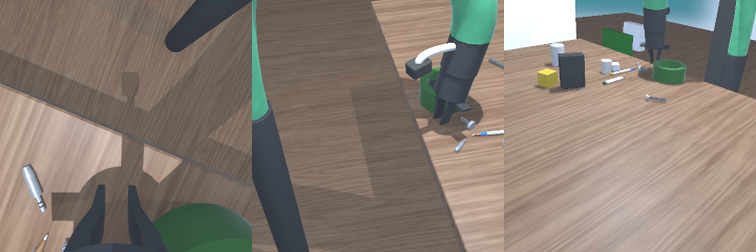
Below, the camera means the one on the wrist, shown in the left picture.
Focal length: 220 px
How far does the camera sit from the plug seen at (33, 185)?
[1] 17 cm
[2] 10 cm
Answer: 1
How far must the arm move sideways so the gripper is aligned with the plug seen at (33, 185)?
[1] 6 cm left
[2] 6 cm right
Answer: 1
